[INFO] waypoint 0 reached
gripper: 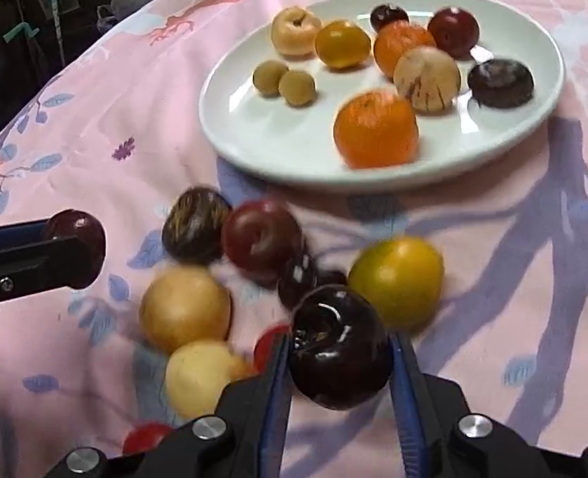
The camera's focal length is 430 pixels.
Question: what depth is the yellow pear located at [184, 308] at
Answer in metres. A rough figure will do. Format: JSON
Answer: {"answer_m": 0.19}

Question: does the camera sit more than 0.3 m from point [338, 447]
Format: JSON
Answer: {"answer": false}

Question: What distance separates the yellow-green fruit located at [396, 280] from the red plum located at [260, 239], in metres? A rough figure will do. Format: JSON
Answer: {"answer_m": 0.07}

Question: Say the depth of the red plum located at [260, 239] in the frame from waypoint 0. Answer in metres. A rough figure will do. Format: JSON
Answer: {"answer_m": 0.20}

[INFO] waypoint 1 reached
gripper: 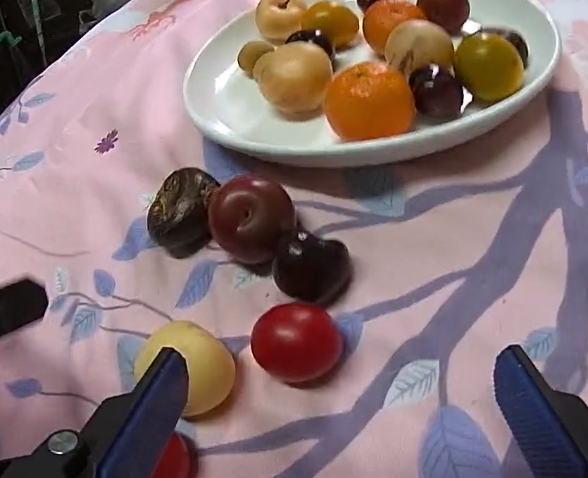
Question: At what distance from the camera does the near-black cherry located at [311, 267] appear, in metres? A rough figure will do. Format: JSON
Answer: {"answer_m": 0.17}

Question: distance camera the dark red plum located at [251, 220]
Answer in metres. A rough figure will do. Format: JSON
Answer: {"answer_m": 0.18}

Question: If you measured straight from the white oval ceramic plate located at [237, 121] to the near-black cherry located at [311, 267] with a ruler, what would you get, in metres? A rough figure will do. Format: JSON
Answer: {"answer_m": 0.14}

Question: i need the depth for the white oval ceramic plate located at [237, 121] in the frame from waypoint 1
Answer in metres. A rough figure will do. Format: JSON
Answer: {"answer_m": 0.27}

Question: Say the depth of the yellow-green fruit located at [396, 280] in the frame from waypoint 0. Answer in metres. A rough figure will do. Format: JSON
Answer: {"answer_m": 0.16}

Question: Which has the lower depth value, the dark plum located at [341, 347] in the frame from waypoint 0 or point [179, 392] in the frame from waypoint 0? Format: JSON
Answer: {"answer": "dark plum located at [341, 347] in the frame from waypoint 0"}

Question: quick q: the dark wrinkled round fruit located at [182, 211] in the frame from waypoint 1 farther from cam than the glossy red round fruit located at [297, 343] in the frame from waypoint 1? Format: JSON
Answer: {"answer": true}

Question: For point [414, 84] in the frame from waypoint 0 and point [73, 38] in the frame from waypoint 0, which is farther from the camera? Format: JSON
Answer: {"answer": "point [73, 38] in the frame from waypoint 0"}

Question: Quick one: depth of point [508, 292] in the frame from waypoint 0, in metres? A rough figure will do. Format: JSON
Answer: {"answer_m": 0.18}

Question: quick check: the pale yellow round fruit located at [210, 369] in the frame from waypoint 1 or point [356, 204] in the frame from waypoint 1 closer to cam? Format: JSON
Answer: {"answer": "pale yellow round fruit located at [210, 369] in the frame from waypoint 1"}

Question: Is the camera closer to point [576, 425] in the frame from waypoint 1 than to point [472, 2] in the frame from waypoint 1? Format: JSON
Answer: {"answer": true}

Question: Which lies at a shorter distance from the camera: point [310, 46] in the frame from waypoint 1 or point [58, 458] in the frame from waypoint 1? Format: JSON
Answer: {"answer": "point [58, 458] in the frame from waypoint 1"}

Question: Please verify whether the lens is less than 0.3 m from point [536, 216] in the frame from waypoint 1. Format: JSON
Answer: {"answer": true}

